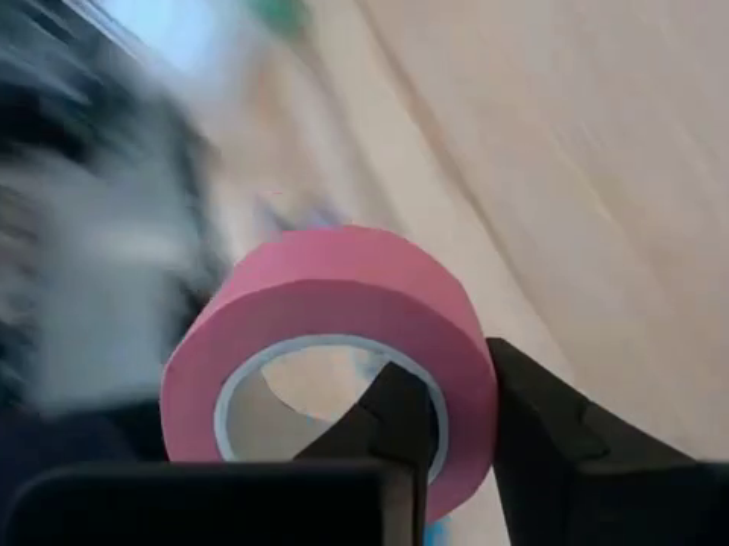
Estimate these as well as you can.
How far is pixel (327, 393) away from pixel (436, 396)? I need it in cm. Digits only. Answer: 22.5
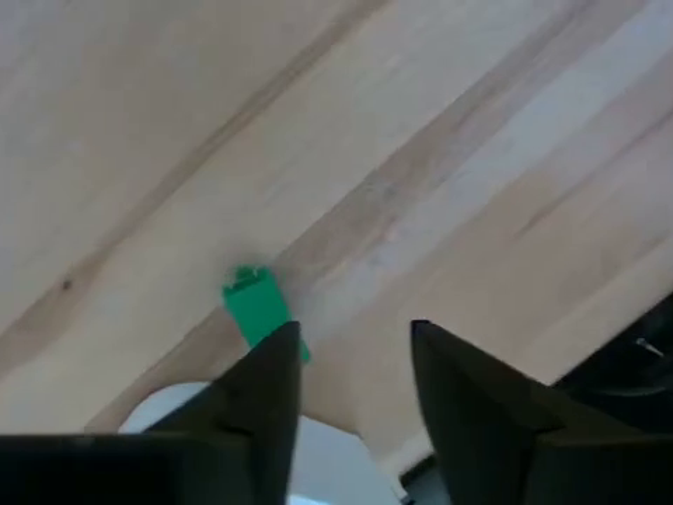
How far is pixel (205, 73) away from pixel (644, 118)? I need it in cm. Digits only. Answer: 18.1
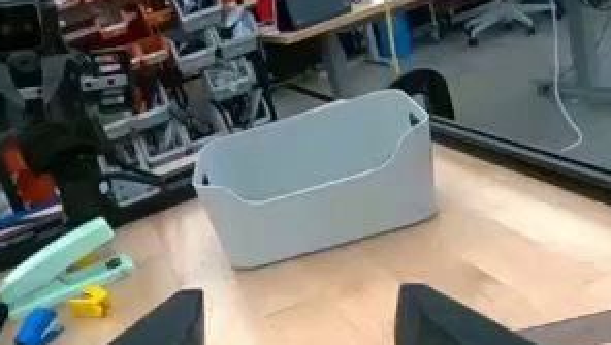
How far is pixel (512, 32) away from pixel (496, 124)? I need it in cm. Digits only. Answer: 185.4
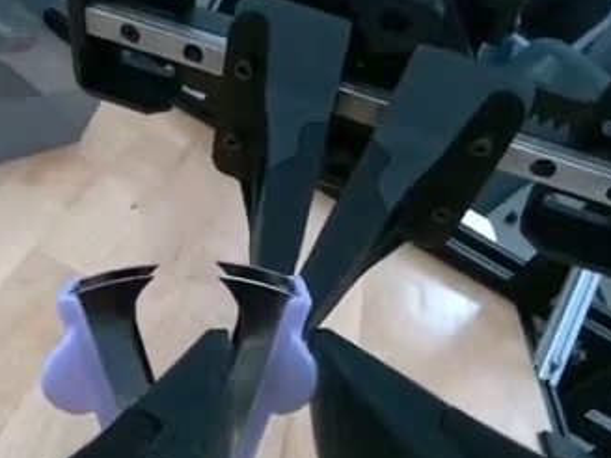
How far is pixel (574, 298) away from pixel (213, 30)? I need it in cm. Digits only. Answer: 53.3
